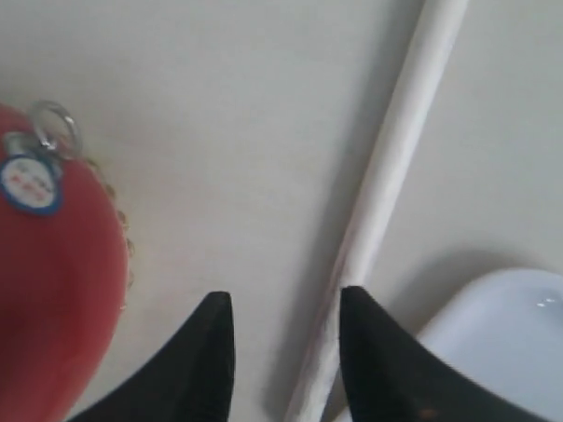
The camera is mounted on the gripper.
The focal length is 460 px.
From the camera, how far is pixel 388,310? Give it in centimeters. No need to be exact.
About 19 centimeters from the camera.
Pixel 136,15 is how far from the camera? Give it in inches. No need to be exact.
About 7 inches.
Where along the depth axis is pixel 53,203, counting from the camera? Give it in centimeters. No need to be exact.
The depth is 14 centimeters.
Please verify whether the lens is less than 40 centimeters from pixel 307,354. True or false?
True
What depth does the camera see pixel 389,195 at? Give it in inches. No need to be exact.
About 7 inches from the camera.
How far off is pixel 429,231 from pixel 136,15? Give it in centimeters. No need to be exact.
Around 14 centimeters.
